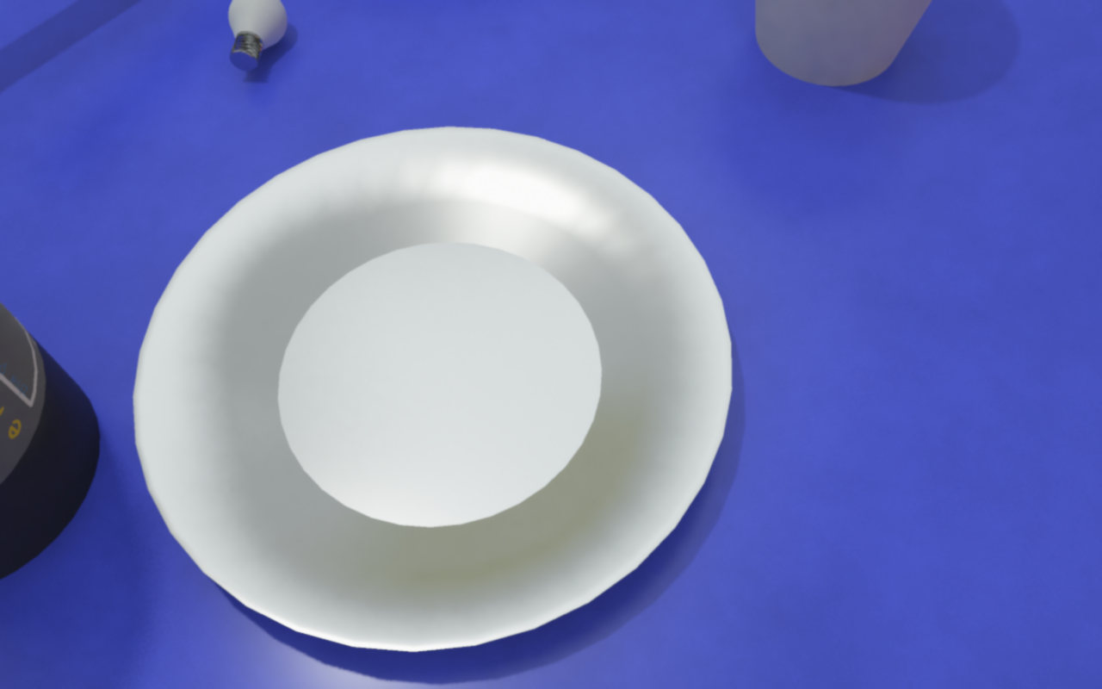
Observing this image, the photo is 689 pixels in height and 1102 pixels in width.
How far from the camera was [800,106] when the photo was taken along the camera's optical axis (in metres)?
0.403

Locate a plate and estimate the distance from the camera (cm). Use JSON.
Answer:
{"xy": [432, 388], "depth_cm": 33.2}

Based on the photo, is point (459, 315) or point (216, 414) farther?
point (459, 315)

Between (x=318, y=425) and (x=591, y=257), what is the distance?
0.378ft

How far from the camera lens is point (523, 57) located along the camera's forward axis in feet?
1.380

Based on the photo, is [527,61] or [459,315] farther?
[527,61]

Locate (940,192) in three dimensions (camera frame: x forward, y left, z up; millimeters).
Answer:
(378, -154, 60)

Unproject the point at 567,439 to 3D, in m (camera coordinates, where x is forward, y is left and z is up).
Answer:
(0.322, -0.006, -0.032)

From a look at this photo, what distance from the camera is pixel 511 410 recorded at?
0.328m

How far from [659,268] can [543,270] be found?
45 millimetres

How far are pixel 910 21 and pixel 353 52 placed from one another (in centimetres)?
23.6

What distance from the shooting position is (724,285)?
14.06 inches

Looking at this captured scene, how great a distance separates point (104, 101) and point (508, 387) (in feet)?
0.752

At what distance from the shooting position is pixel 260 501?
0.305 m

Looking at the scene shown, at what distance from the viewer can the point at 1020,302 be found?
35.1cm

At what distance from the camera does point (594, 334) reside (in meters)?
0.342

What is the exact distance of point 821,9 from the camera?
1.210ft

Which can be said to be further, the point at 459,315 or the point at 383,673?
the point at 459,315
